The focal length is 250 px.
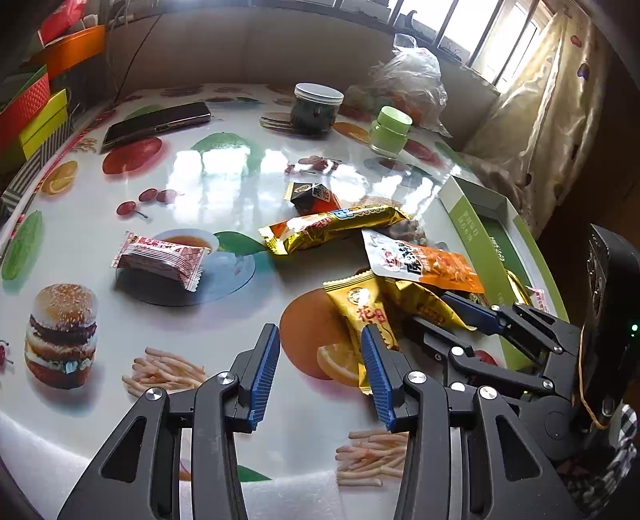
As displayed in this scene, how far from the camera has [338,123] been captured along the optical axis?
13.91 inches

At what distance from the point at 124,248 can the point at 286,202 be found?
143 millimetres

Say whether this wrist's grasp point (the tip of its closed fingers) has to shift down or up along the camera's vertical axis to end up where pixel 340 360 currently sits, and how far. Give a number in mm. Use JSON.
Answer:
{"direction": "down", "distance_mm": 24}

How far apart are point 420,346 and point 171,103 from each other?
1.628ft

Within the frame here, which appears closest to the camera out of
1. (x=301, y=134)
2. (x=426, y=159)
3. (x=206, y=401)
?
(x=206, y=401)

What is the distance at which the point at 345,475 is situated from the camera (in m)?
0.11

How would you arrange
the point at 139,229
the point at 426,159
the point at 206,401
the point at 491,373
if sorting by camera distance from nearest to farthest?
1. the point at 206,401
2. the point at 491,373
3. the point at 139,229
4. the point at 426,159

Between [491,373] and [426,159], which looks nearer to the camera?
[491,373]

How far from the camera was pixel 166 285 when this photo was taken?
146 mm

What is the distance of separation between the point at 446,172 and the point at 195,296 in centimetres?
41.0

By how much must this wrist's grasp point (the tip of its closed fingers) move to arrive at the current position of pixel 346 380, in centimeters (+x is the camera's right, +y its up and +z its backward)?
(1.8, -3.6, -1.4)

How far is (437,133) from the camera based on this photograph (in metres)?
0.48

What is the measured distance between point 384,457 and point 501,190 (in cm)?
74.3

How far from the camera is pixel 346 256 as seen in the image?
0.20m

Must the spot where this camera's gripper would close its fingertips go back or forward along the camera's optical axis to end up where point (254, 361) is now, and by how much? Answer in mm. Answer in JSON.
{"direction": "back", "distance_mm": 41}

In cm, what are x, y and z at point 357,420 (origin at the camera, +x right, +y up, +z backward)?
(2.5, -9.4, -13.2)

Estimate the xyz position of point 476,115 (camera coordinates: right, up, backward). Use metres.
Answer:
(0.508, 0.495, -0.555)

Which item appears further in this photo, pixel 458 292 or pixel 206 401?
pixel 458 292

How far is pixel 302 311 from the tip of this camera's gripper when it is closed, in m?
0.04

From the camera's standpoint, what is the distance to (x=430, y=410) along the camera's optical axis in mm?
60

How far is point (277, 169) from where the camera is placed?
24.1cm

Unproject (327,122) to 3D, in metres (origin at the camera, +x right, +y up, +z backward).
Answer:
(0.013, 0.209, -0.307)

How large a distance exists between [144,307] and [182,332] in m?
0.03

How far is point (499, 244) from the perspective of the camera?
0.28m

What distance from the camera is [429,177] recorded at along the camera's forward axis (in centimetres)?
32.5

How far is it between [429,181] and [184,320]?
344 mm

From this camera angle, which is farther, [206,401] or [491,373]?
[491,373]
